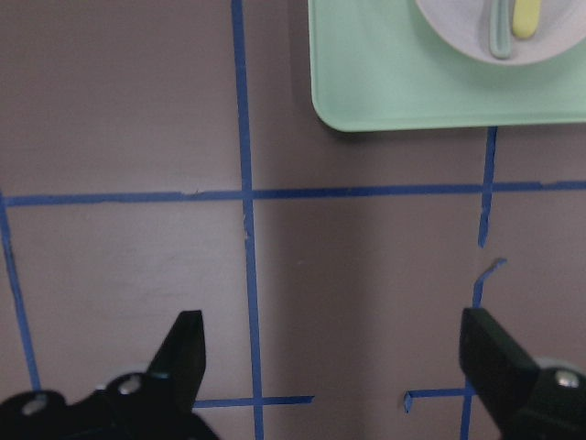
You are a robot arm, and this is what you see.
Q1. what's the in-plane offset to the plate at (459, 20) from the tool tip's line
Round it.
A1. right: 0.13 meters and up: 0.17 meters

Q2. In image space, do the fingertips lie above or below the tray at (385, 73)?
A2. below

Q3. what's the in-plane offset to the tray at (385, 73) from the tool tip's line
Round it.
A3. right: 0.06 meters and up: 0.12 meters

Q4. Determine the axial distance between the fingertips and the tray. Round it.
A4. about 0.27 meters

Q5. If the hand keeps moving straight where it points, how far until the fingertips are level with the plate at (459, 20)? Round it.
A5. about 0.27 meters

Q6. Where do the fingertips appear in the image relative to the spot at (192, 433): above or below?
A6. above

